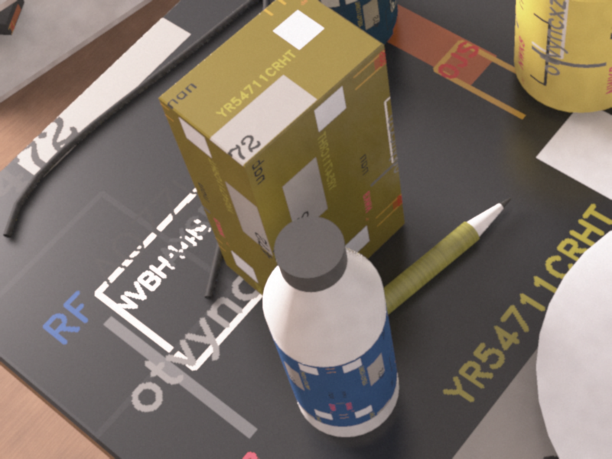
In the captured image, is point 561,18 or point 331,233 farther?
point 561,18

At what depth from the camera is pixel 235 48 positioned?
1.711 ft

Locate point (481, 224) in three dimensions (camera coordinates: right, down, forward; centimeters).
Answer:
(10.0, -0.3, 62.9)

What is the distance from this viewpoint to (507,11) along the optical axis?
719 mm

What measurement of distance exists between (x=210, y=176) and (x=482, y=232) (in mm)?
175

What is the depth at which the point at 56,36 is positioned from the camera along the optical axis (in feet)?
6.066

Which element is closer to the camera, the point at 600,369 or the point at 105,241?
the point at 600,369

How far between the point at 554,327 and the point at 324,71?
0.624ft

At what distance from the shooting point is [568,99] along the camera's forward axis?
0.656 m

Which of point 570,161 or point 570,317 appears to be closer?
point 570,317

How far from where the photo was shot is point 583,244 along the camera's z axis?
2.053 feet

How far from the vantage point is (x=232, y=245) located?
607 mm

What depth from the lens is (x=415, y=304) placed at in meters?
0.621

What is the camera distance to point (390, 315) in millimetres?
619

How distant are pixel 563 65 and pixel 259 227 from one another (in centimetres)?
21.4

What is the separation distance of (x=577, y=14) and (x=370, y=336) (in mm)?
219

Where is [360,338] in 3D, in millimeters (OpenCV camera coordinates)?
(24, 49, 496)
